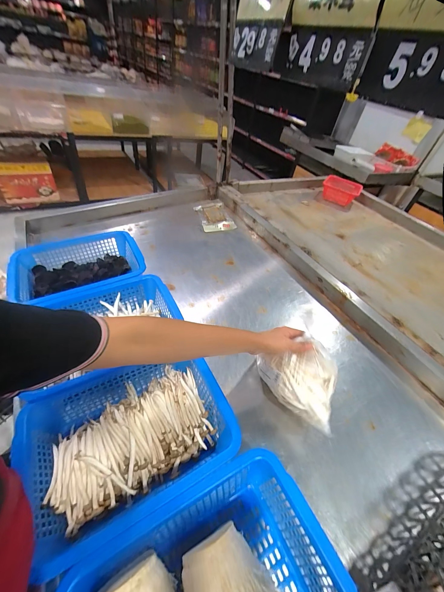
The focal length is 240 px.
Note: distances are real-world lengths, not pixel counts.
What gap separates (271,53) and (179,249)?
0.570m

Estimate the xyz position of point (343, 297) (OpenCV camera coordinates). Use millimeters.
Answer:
(341, 5, 678)

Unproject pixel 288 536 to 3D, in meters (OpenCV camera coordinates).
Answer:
(0.096, 0.347, 0.349)

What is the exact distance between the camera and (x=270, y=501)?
374 millimetres

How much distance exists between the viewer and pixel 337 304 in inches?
27.39

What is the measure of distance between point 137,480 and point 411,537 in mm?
442

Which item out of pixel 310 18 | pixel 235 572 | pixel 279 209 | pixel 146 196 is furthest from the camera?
pixel 279 209

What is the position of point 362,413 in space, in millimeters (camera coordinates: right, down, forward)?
(294, 246, 504)

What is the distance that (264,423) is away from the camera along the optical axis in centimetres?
48.2

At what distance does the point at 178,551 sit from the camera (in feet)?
1.140

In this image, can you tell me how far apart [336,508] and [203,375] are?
30.7 centimetres

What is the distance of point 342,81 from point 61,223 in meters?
0.920

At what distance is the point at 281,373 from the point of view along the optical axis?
0.453 m

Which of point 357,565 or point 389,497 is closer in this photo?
point 357,565

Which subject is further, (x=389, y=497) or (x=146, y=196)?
(x=146, y=196)

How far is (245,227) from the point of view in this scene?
3.151ft

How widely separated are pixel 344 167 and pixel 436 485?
258.2 centimetres

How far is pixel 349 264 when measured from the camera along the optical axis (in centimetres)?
86.9

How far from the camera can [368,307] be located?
646 millimetres

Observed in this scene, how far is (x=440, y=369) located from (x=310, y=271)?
386 mm

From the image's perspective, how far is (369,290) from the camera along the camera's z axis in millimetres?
790

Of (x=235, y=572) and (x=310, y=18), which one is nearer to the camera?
(x=235, y=572)

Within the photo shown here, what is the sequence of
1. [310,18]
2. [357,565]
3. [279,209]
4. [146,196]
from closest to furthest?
[357,565] < [310,18] < [146,196] < [279,209]
